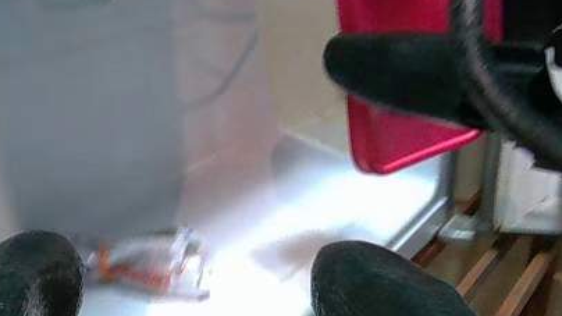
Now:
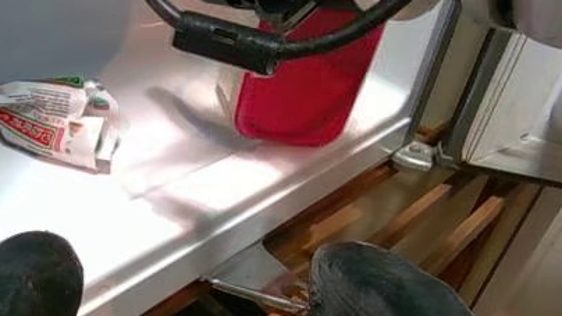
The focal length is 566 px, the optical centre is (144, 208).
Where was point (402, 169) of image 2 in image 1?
[450, 241]
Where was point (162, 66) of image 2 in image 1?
[225, 196]
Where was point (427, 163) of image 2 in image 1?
[471, 232]
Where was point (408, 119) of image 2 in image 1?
[445, 197]
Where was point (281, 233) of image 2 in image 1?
out of view
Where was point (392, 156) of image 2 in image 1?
[439, 232]
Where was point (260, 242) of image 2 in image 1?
out of view
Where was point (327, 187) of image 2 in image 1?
hidden
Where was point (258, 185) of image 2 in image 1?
hidden
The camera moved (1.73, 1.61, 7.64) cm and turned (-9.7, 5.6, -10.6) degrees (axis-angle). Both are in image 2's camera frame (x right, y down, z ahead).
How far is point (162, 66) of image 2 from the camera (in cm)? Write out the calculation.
In image 1: (225, 196)
Lens distortion: small
Without the rotation = (225, 196) rotated by (9.7, -5.6, 10.6) degrees = (180, 110)
Disparity in y = 110 - 66 = 44 px
Pixels from centre = 110 - 208 = -98 px
Depth = (focal length · move down - pixels from centre · move ahead) / disparity = (566 · 1.61 - (-98) · 7.64) / 44 = (911.26 - (-748.72)) / 44 = 1659.98 / 44 = 37.7 cm
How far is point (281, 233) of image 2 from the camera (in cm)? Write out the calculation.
In image 1: out of view, so can't triangulate
Estimated depth ≈ 31.0 cm
